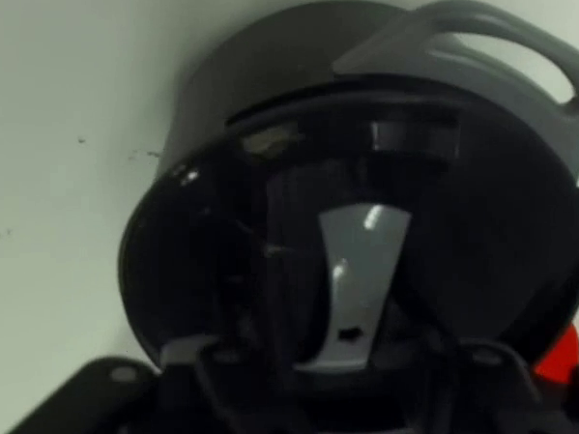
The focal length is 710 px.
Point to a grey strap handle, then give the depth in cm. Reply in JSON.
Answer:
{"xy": [364, 263], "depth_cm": 16.2}

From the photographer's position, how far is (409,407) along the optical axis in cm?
15.0

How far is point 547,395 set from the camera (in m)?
0.128

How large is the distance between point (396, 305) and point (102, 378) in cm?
7.2

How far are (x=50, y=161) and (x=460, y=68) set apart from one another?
15.8 centimetres

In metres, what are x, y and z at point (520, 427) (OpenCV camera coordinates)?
(0.032, 0.029, 0.104)

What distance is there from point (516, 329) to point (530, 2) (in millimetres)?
107

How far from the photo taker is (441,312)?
0.580ft

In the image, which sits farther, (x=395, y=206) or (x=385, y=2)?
(x=385, y=2)

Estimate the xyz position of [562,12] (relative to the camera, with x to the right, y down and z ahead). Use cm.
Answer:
(8.2, -6.3, 23.6)

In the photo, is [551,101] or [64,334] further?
[64,334]

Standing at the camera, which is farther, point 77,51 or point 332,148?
point 77,51

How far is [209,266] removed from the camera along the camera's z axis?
168 mm

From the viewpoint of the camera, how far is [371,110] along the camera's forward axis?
5.95 inches

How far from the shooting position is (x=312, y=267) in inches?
6.41

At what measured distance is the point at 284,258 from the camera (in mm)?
161

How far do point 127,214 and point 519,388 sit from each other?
18.2 centimetres

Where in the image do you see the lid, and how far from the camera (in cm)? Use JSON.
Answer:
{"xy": [482, 226], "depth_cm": 16.5}

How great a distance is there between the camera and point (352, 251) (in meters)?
0.161
